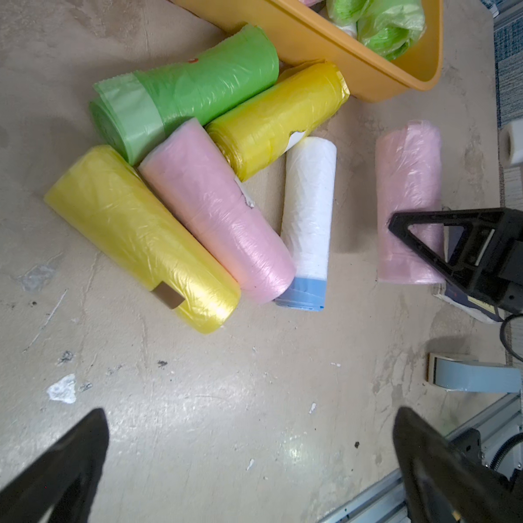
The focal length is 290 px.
Question: Which is positioned closer to the gripper's fingertips, the pink roll seen at (189, 175) or the storage box seen at (305, 37)?
Answer: the pink roll

Question: Would advancing the gripper 20 cm along its pointing direction carry the fingertips beyond the point level with the yellow roll seen at (102, 197)?
Answer: yes

Question: From the camera's view, does the pink roll seen at (189, 175) sit to the right or to the left of the yellow roll seen at (102, 197)?
Answer: right

